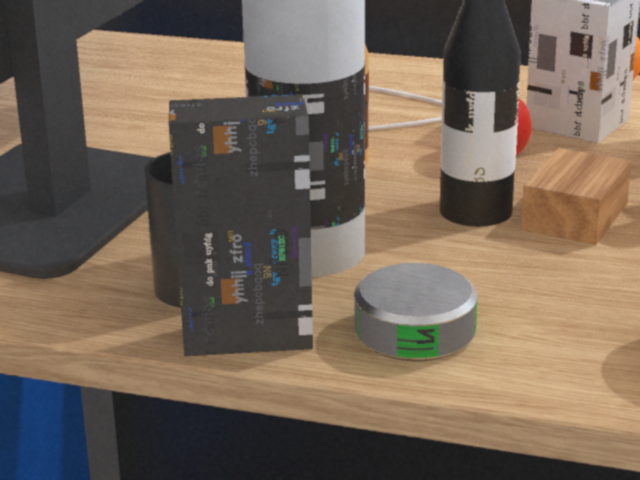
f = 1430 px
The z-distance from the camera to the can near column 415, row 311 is 956 mm.
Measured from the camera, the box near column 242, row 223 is 933 mm away.
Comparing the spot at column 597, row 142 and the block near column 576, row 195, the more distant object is the spot at column 597, row 142.
